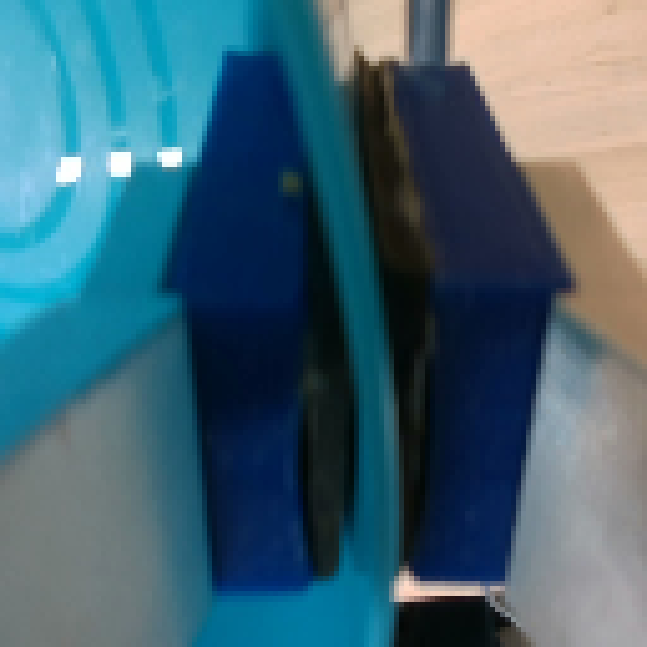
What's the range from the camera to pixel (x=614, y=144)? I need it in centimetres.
40.8

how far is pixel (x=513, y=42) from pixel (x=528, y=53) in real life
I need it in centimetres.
1.1

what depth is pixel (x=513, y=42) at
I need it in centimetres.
38.5

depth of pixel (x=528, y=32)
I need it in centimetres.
38.2

